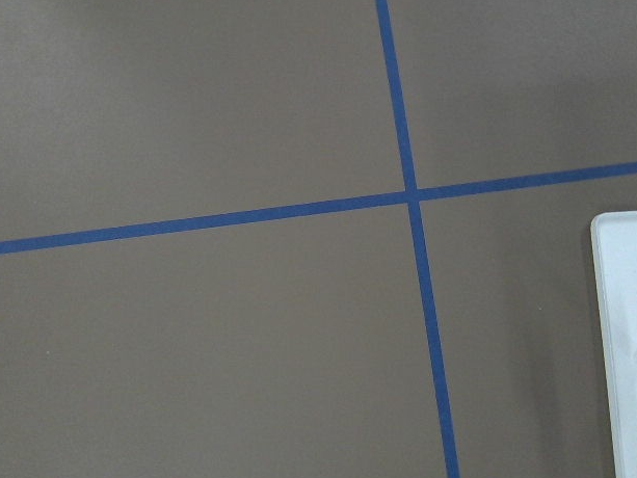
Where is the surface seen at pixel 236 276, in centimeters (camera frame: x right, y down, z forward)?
(-6.7, 3.1, 39.6)

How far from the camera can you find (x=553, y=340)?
1.306 feet

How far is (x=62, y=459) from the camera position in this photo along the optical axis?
37.8 centimetres

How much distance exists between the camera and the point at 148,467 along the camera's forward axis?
380 millimetres

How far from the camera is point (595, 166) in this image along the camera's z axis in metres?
0.414

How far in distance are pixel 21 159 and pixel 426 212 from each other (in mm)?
339

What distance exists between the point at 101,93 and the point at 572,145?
1.318ft

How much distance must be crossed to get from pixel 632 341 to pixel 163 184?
41.0 cm

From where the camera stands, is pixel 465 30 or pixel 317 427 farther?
pixel 465 30

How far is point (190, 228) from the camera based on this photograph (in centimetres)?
39.9

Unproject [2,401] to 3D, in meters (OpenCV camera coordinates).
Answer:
(-0.251, 0.129, 0.381)

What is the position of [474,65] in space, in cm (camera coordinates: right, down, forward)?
(13.5, -14.9, 41.9)

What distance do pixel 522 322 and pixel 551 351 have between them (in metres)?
0.034

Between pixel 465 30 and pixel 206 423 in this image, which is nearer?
pixel 206 423

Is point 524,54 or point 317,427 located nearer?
point 317,427

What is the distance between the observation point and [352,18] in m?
0.420

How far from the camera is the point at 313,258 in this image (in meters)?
0.399

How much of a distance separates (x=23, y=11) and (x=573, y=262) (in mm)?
511

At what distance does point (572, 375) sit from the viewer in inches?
15.58

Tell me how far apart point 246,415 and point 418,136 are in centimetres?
27.0

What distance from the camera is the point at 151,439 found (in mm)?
382
